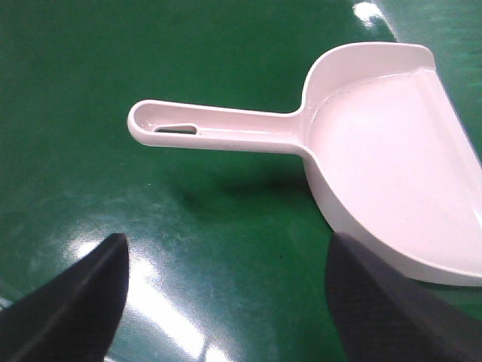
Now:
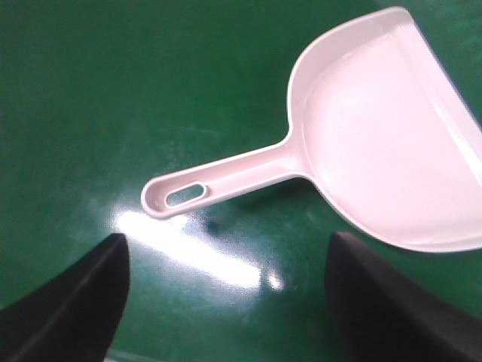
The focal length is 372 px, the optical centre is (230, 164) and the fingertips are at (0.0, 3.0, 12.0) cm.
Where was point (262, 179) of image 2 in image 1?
[261, 139]
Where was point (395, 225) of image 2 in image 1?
[391, 237]
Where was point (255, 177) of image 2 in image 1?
[253, 136]
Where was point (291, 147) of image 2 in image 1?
[297, 124]
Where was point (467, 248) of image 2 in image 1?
[462, 283]
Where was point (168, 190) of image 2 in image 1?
[159, 122]
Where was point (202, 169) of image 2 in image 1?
[200, 110]
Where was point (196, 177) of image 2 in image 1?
[191, 119]
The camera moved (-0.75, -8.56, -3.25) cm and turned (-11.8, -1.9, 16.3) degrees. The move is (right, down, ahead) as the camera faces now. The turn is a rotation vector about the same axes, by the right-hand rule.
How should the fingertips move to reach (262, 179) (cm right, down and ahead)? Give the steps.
Same point in image 1: (261, 139)
Lens distortion: small
Corrected for the turn = (261, 139) rotated by (11.8, 1.9, -16.3) degrees = (255, 51)
Disparity in y = 51 - 179 = -128 px
Pixels from centre = 51 - 164 = -113 px
Depth = (focal length * move down - pixels from centre * move ahead) / disparity = (372 * (-8.56) - (-113) * (-3.25)) / (-128) = (-3184.32 - 367.25) / (-128) = -3551.57 / (-128) = 27.7 cm
Right of the camera = (x - centre x) * depth / focal length = (262 - 230) * 27.7 / 372 = 2.4 cm
Down from the camera = (y - centre y) * depth / focal length = (179 - 164) * 27.7 / 372 = 1.1 cm
Offset = (right, down, depth) - fingertips = (2.4, 1.1, 27.7) - (0.0, 3.0, 12.0) = (2.4, -1.9, 15.7) cm
Would closing now pinch that exact spot? no
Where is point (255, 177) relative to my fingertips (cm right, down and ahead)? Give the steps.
Same point in image 1: (253, 136)
Lens distortion: small
Corrected for the turn = (253, 136) rotated by (11.8, 1.9, -16.3) degrees = (246, 50)
Disparity in y = 50 - 177 = -127 px
Pixels from centre = 50 - 164 = -114 px
Depth = (focal length * move down - pixels from centre * move ahead) / disparity = (372 * (-8.56) - (-114) * (-3.25)) / (-127) = (-3184.32 - 370.5) / (-127) = -3554.82 / (-127) = 28.0 cm
Right of the camera = (x - centre x) * depth / focal length = (255 - 230) * 28.0 / 372 = 1.9 cm
Down from the camera = (y - centre y) * depth / focal length = (177 - 164) * 28.0 / 372 = 1.0 cm
Offset = (right, down, depth) - fingertips = (1.9, 1.0, 28.0) - (0.0, 3.0, 12.0) = (1.9, -2.0, 16.0) cm
Would closing now pinch that exact spot? no
